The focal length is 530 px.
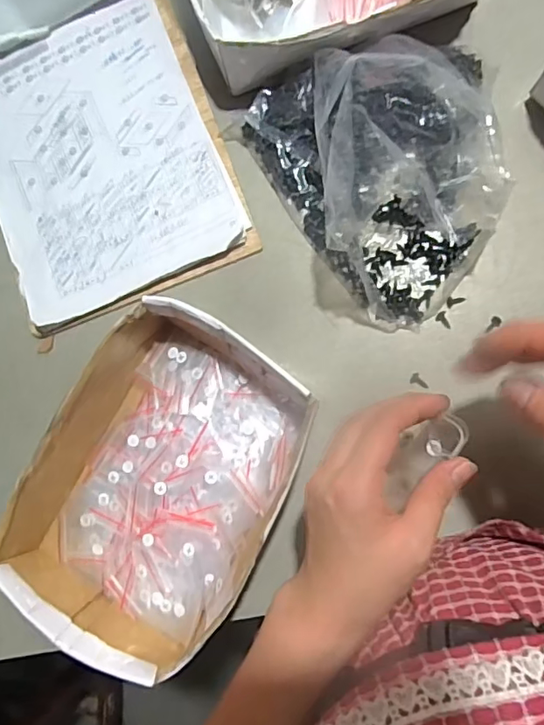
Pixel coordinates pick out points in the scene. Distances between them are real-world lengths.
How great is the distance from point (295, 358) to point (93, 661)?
10.55 inches

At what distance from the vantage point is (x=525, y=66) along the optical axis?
17.70 inches

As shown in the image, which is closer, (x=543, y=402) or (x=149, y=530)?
(x=543, y=402)

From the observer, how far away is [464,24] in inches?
18.41

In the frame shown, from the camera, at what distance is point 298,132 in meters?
0.443

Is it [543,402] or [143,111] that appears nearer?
[543,402]

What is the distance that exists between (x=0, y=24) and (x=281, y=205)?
316 millimetres

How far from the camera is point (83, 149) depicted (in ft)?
1.587

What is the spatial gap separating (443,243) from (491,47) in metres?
0.182

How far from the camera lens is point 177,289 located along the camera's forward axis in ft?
1.487

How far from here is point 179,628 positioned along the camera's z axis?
419 mm

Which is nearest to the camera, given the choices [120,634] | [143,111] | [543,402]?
[543,402]

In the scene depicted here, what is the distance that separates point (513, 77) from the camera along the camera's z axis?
1.482 feet

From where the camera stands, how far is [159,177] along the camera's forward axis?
474mm

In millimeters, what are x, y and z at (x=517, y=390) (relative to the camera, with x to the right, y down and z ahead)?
(133, 15, 290)

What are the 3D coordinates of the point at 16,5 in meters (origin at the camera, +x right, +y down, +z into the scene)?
(-0.235, -0.327, 0.480)

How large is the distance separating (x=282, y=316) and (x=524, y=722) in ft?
1.039

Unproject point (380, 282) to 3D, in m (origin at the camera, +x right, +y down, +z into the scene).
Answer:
(0.091, -0.067, 0.442)

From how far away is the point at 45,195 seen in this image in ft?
1.580

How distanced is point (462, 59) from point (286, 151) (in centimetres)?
16.3

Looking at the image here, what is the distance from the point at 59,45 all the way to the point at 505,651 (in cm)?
58.3

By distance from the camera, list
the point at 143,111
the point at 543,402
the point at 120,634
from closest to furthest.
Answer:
1. the point at 543,402
2. the point at 120,634
3. the point at 143,111

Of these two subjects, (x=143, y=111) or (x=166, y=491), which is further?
(x=143, y=111)
